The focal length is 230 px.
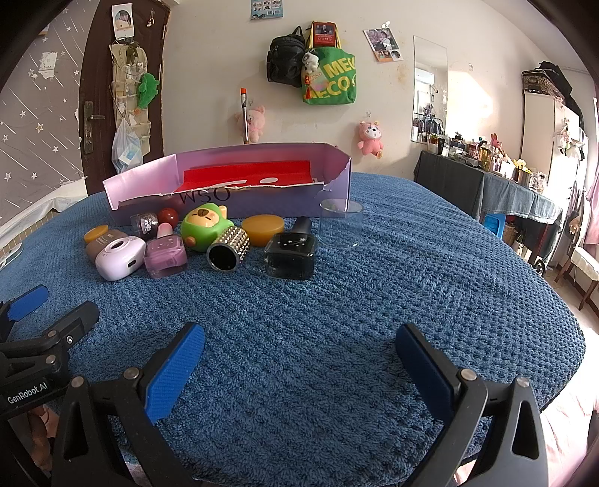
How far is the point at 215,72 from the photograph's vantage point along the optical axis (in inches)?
40.82

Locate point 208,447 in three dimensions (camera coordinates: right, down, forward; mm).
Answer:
(-36, 72, 62)

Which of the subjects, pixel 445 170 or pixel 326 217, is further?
pixel 445 170

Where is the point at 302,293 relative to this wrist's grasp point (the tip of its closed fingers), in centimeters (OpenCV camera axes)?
(0.0, -1.6, 1.5)

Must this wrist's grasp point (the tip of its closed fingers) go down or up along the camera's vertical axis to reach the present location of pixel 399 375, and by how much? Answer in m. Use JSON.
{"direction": "down", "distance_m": 0.018}

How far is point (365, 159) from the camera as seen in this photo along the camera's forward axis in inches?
55.36

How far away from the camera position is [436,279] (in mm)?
154

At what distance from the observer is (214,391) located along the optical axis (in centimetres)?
8.5

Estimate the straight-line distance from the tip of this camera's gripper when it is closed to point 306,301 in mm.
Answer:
16

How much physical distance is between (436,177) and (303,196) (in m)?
1.37

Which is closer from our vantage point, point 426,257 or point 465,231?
point 426,257

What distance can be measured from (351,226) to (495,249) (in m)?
0.19

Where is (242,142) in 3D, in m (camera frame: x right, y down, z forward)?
(-0.377, -0.770, 1.319)

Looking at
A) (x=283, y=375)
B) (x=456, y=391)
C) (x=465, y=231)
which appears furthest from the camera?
(x=465, y=231)

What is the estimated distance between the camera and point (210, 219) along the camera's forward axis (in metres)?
0.18

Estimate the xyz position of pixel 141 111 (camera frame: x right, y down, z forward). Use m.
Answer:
(-0.907, -0.853, 0.867)

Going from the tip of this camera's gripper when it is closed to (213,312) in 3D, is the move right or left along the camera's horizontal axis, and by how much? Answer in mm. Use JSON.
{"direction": "left", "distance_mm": 52}

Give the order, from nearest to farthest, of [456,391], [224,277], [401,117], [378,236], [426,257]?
[456,391] < [224,277] < [426,257] < [378,236] < [401,117]

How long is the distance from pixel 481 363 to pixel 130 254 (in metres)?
0.25

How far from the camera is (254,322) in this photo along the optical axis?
0.401 feet

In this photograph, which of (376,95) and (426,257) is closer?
(426,257)

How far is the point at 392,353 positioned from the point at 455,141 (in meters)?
1.81

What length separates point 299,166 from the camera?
416mm

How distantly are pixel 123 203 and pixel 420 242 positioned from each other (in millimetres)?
339

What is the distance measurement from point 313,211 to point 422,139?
1.62 m

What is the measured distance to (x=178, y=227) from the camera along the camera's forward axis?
0.23 m

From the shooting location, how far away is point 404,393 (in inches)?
3.29
